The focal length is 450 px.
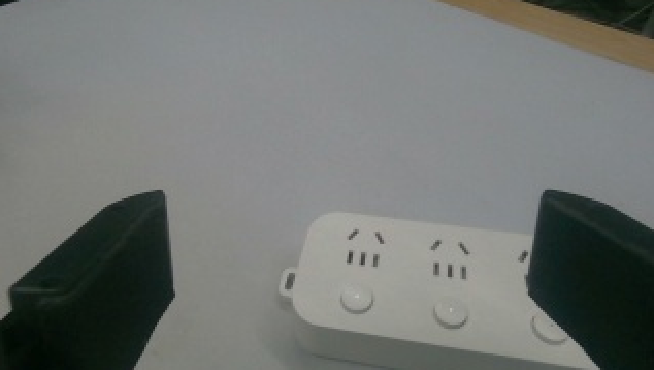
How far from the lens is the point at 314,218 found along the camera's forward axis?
10.98 inches

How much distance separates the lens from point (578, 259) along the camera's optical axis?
86mm

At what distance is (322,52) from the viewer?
1.355 ft

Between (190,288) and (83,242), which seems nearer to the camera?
(83,242)

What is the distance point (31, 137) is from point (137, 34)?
0.16 m

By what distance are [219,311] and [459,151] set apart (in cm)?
19.3

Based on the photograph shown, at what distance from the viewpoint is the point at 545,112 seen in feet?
1.14

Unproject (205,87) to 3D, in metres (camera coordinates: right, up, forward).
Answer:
(-0.104, 0.082, 0.375)

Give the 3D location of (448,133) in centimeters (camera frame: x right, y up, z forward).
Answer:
(8.8, 3.8, 33.2)

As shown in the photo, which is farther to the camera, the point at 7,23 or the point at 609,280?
the point at 7,23

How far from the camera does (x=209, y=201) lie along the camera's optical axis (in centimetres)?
28.8

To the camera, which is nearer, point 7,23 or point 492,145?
point 492,145

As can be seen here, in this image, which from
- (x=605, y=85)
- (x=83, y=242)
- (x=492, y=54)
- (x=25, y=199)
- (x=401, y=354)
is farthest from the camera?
(x=492, y=54)

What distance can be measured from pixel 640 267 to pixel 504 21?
43.7 cm

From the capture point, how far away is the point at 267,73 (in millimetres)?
391

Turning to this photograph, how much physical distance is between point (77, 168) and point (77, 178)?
10 mm

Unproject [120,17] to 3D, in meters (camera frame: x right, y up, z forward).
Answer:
(-0.222, 0.180, 0.469)

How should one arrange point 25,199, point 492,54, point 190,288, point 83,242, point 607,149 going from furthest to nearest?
point 492,54 > point 607,149 > point 25,199 > point 190,288 > point 83,242

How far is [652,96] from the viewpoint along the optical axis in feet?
1.19

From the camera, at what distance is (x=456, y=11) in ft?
1.52

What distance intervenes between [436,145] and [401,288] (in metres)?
0.14

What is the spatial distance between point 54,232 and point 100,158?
6.8 centimetres

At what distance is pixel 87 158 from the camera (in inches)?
12.49
